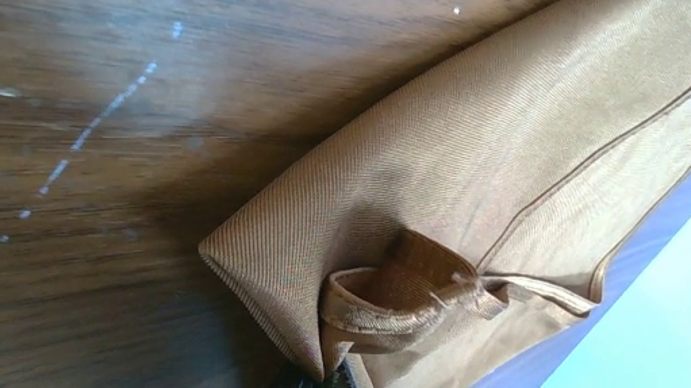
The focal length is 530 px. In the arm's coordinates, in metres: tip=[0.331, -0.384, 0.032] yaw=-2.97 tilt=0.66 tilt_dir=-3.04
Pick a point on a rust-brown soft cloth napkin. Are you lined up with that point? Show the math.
Rust-brown soft cloth napkin: at (450, 231)
Spot straight below the gripper: (288, 323)
Error right in the image: about 0.057 m
Error up in the image: about 0.010 m
Image right, in the arm's axes = (cos(yaw), sin(yaw)) = (cos(-2.97), sin(-2.97)) = (-0.985, -0.171)
Image up, in the arm's axes = (-sin(yaw), cos(yaw)) = (0.171, -0.985)
Move = error right * image right + error up * image up = 0.057 * (-0.985, -0.171) + 0.010 * (0.171, -0.985) = (-0.054, -0.020) m
New position = tip + move = (0.331, -0.384) + (-0.054, -0.020) = (0.277, -0.404) m
Length of the move = sqrt((-0.054)^2 + (-0.020)^2) = 0.058 m
Lined up (within 0.02 m)? 0.058 >= 0.02, so no
